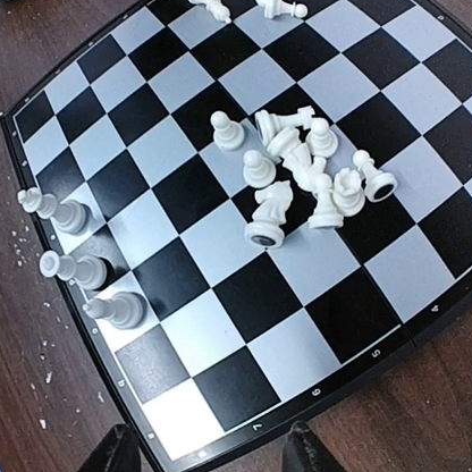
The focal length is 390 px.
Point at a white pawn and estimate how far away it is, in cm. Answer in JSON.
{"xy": [228, 135], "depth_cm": 18.7}
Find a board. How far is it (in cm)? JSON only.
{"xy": [254, 337], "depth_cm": 17.2}
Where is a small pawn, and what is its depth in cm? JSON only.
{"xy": [380, 187], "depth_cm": 15.3}
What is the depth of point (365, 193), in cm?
16.0
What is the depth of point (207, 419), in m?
0.171
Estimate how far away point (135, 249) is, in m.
0.200
